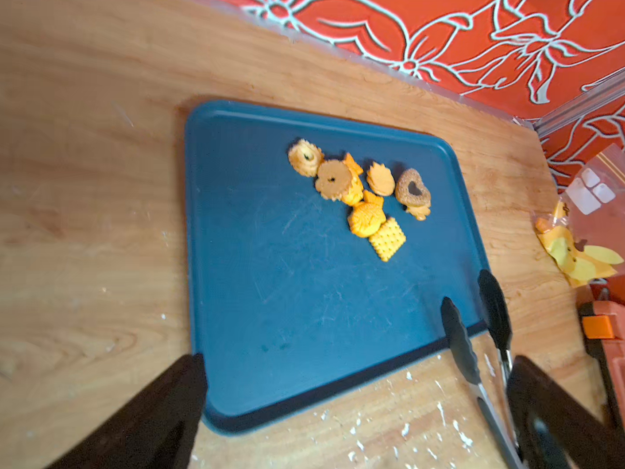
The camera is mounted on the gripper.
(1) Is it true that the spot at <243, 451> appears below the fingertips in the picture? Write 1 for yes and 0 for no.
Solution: 1
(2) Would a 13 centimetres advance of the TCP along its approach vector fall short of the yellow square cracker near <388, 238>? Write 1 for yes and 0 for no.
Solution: 1
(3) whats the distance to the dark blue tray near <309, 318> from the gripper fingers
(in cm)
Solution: approximately 19.4 centimetres
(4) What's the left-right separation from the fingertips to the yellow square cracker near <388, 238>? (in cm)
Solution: right: 3.7 centimetres
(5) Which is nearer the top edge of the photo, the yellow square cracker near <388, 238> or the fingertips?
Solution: the yellow square cracker near <388, 238>
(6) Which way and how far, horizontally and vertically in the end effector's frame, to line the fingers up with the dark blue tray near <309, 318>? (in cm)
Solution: left: 4.5 centimetres; down: 12.8 centimetres
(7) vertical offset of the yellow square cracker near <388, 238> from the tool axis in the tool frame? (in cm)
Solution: down: 10.6 centimetres
